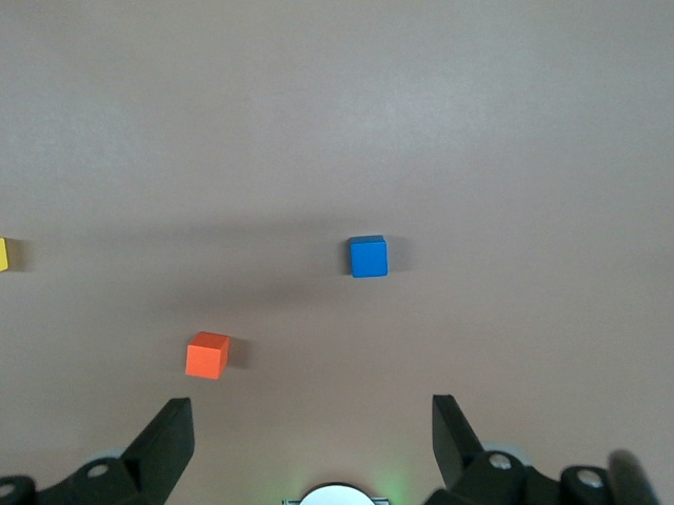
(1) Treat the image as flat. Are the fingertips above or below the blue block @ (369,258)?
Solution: below
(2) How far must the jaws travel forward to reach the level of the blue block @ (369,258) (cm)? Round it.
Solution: around 40cm
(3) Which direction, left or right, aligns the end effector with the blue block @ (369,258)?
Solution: right
